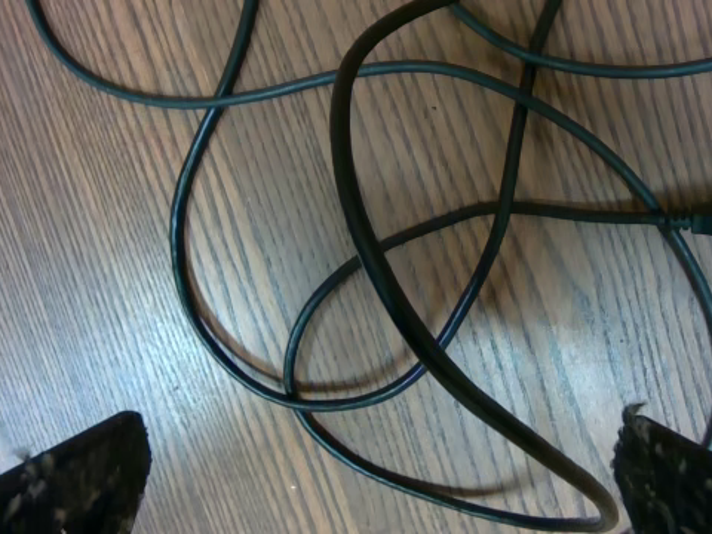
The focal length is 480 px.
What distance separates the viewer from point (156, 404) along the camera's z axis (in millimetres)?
229

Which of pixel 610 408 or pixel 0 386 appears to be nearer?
pixel 610 408

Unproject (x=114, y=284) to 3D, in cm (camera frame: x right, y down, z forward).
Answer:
(-10.9, 0.8, 22.4)

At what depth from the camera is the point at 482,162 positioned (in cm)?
18.1

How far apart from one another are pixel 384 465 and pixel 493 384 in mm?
60

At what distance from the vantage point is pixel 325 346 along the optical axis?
0.206 metres

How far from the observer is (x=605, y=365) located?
18.2 centimetres

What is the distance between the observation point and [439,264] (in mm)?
190

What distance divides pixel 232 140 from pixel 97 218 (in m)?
0.074

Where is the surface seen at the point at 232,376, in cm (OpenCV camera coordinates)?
(-5.3, 4.7, 20.9)

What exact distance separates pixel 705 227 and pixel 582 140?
0.050m

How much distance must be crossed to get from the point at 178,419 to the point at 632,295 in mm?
203

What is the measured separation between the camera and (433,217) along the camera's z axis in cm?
18.8

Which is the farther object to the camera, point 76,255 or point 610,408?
point 76,255

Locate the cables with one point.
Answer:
[352,223]

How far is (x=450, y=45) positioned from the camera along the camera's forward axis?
178 millimetres

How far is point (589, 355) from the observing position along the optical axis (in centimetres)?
18.3

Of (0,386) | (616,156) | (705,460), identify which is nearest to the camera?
(705,460)
